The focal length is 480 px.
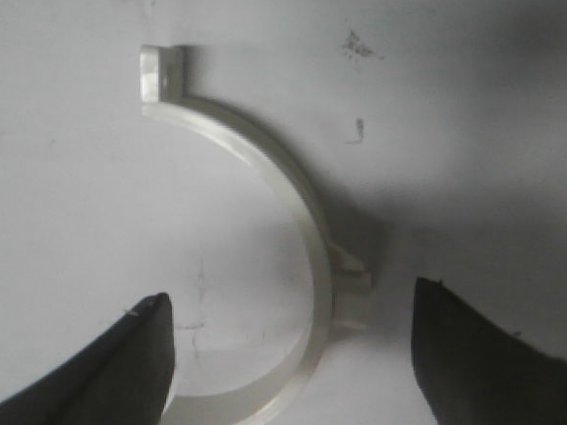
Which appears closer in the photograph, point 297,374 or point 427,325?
point 427,325

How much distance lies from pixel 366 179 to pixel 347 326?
1.99 inches

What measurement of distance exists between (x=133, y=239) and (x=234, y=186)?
0.148ft

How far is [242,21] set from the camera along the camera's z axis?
15.4 cm

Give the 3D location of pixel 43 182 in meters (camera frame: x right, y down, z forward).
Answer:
(-0.090, -0.011, 0.181)

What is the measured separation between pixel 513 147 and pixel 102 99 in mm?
139

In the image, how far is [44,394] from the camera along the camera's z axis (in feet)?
0.246

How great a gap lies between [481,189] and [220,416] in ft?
0.402

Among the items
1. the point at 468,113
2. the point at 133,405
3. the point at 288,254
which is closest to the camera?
the point at 133,405

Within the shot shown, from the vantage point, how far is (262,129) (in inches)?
6.37

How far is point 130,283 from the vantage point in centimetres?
18.6

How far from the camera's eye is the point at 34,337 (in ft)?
0.656

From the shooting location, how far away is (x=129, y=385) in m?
0.090

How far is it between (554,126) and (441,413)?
9.7cm

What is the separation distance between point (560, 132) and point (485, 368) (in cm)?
10.0

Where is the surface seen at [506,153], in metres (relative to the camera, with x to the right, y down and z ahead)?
(0.071, -0.019, 0.153)

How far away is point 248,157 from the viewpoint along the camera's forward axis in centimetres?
14.4

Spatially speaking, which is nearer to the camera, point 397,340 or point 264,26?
point 264,26

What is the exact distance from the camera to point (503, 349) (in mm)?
83

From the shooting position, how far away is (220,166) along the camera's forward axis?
0.168 metres

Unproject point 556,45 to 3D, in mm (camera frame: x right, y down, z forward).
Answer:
(82, -50, 143)

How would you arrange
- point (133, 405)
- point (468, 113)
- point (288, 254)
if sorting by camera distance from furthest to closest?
1. point (288, 254)
2. point (468, 113)
3. point (133, 405)

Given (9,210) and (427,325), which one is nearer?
(427,325)
